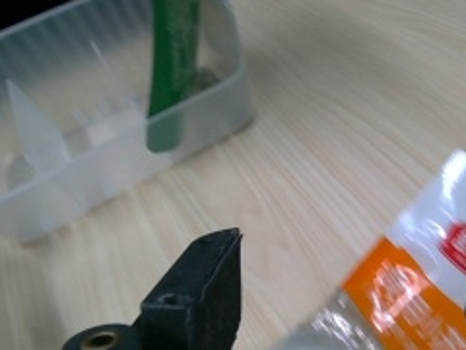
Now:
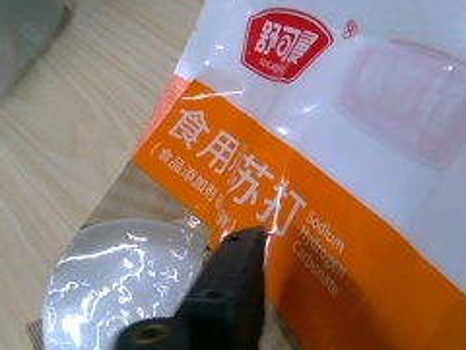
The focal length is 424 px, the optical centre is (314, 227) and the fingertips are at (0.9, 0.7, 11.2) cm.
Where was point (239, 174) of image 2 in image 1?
[441, 336]
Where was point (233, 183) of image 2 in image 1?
[435, 341]
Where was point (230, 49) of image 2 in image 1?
[432, 232]
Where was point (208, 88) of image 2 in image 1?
[410, 253]
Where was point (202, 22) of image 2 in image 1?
[413, 204]
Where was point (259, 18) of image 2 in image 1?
[461, 222]
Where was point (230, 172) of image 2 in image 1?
[423, 328]
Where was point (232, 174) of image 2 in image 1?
[428, 331]
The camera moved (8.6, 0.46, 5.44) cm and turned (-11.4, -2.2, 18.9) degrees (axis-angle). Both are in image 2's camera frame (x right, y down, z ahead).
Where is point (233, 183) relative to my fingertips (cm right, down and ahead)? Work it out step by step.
Same point in image 1: (435, 341)
Lens distortion: small
With the camera's turn undone = (435, 341) rotated by (11.4, 2.2, -18.9) degrees = (466, 209)
Shift in x = 466 - 233 = 233 px
Pixels from centre = 466 - 314 = 152 px
Depth = (focal length · move right - pixels from centre · move ahead) / shift = (424 · 8.6 - 152 · 5.44) / 233 = (3646.4 - 826.88) / 233 = 2819.52 / 233 = 12.1 cm
Right of the camera = (x - centre x) · depth / focal length = (233 - 314) · 12.1 / 424 = -2.3 cm
Down from the camera = (y - centre y) · depth / focal length = (183 - 227) · 12.1 / 424 = -1.3 cm
Offset = (right, down, depth) - fingertips = (-2.3, -1.3, 12.1) - (0.9, 0.7, 11.2) = (-3.2, -2.0, 0.9) cm
Between the fingers? maybe
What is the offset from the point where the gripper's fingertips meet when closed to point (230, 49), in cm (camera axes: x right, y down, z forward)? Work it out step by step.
Same point in image 1: (432, 232)
Lens distortion: small
With the camera's turn undone = (432, 232) rotated by (11.4, 2.2, -18.9) degrees = (434, 105)
Shift in x = 434 - 230 = 204 px
Pixels from centre = 434 - 314 = 120 px
Depth = (focal length · move right - pixels from centre · move ahead) / shift = (424 · 8.6 - 120 · 5.44) / 204 = (3646.4 - 652.8) / 204 = 2993.6 / 204 = 14.7 cm
Right of the camera = (x - centre x) · depth / focal length = (230 - 314) · 14.7 / 424 = -2.9 cm
Down from the camera = (y - centre y) · depth / focal length = (49 - 227) · 14.7 / 424 = -6.2 cm
Offset = (right, down, depth) - fingertips = (-2.9, -6.2, 14.7) - (0.9, 0.7, 11.2) = (-3.8, -6.9, 3.5) cm
Between the fingers? no
